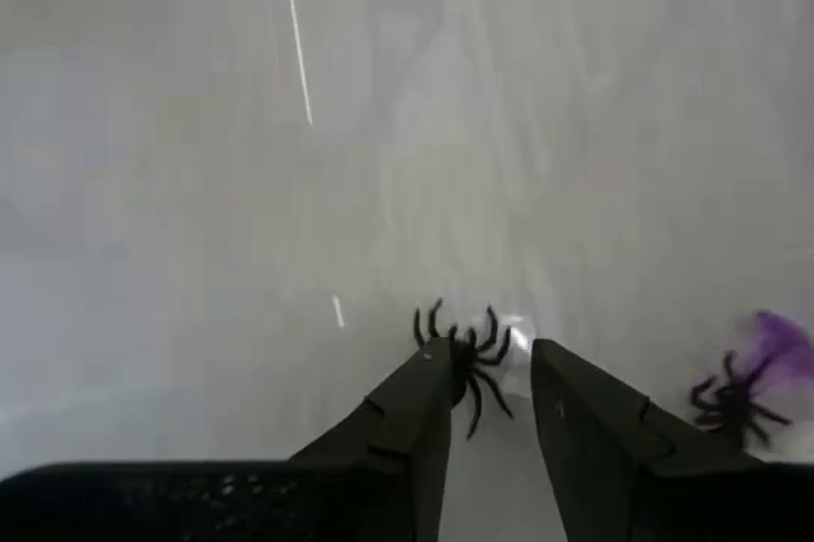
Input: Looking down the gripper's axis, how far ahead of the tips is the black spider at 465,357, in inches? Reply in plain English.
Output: Moving straight along its axis, the tool tip reaches the level of the black spider at 465,357 after 0.4 in.
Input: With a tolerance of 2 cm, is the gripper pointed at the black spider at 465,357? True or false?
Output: true
